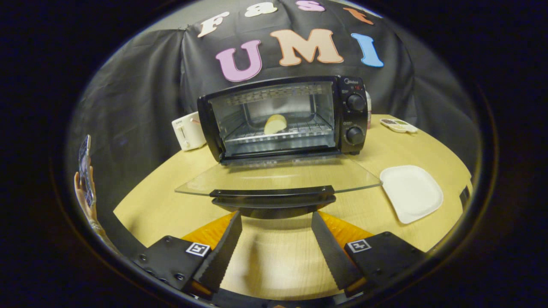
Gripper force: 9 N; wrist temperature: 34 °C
what is distance of the point located at (188, 130) to the camera
In centimeters, please. -> 47.9
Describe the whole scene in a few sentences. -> A fisheye view shows a black toaster oven on a light wooden table, with its glass door folded down and a pale yellowish item inside. A white plate or tray sits on the right side of the table, and the two jaws of a gripper reach in from the bottom. Behind the table is a dark cloth with colourful letters on it.
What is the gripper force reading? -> 9 N
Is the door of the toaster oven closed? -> No, the door is open.
How far into the scene is the black toaster oven located at (351, 115), counting from the camera? In centimeters, please. -> 24.2
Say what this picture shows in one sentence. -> A gripper with two jaws faces a black toaster oven with its glass door open on a light wooden table.
